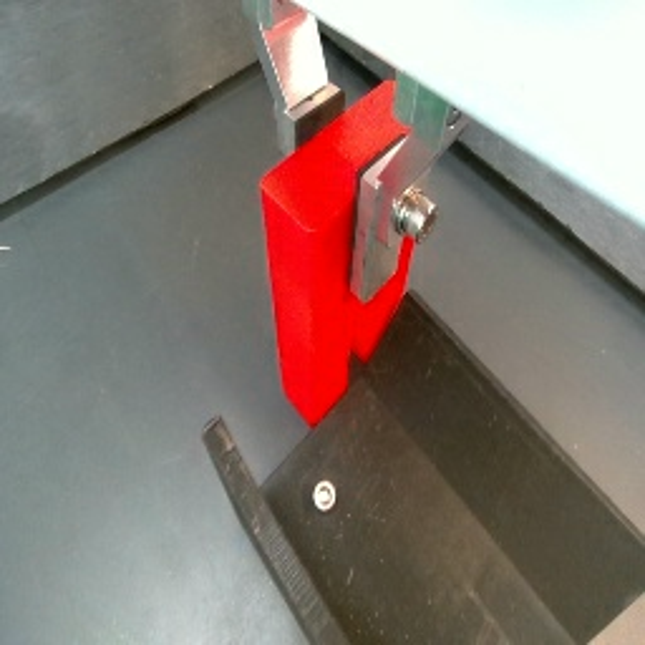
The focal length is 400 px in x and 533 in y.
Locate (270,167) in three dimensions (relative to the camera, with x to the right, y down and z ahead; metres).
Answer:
(-0.030, -0.082, 0.272)

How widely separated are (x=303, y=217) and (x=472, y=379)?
9.5 centimetres

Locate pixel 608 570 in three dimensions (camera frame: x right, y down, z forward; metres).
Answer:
(0.108, 0.068, 0.144)

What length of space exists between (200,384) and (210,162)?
0.425 feet

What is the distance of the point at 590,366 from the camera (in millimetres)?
211

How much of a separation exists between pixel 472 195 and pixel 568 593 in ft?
0.601

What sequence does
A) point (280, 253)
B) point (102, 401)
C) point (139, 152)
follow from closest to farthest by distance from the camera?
point (280, 253) < point (102, 401) < point (139, 152)

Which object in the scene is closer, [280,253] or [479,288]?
[280,253]

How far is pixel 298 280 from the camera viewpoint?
13.6cm

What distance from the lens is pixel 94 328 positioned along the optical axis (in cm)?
21.5

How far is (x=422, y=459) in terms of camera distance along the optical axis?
18.0cm

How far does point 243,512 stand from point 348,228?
7.4cm

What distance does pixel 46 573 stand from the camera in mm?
164

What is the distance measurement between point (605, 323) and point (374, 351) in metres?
0.140

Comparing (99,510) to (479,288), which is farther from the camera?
(479,288)

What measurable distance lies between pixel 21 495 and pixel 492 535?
20.9 centimetres

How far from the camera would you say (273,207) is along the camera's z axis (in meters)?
0.127

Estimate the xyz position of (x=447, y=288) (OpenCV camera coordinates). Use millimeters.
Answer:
(78, -16, 231)

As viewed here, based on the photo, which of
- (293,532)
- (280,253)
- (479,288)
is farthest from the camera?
(479,288)

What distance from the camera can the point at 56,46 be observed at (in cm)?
24.8

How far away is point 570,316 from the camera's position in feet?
0.735

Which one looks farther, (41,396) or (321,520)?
(41,396)

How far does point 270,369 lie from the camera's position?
0.679 feet
